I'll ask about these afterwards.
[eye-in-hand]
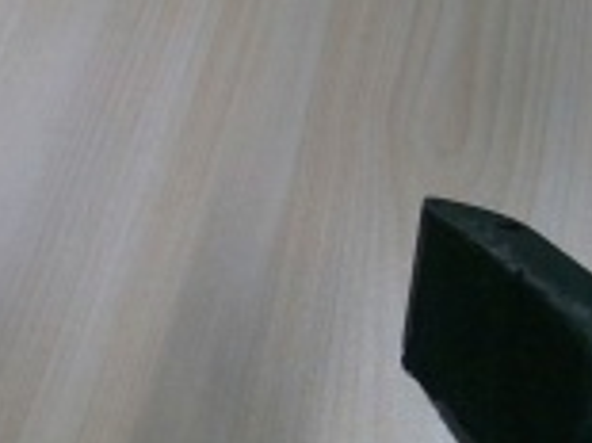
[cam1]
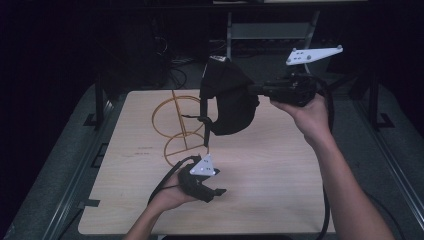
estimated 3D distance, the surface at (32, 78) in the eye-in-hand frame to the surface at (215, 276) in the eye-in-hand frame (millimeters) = 72
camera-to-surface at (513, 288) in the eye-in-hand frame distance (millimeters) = 90
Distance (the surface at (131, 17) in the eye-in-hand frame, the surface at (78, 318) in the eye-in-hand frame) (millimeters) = 88
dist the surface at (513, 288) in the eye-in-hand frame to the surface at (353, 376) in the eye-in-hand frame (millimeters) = 99
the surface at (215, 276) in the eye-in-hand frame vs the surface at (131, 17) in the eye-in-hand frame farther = surface at (131, 17) in the eye-in-hand frame
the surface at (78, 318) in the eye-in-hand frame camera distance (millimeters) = 180
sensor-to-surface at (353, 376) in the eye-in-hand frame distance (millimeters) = 185
